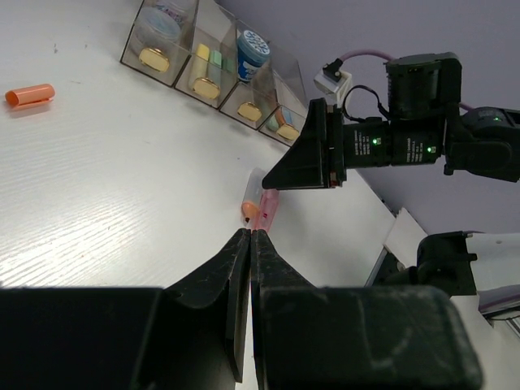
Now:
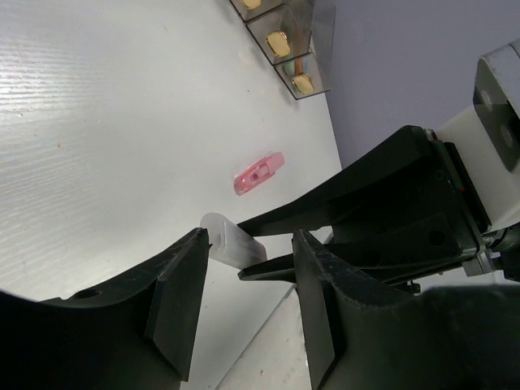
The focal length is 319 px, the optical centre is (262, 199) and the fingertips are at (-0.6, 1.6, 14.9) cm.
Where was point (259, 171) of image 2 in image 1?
[265, 208]
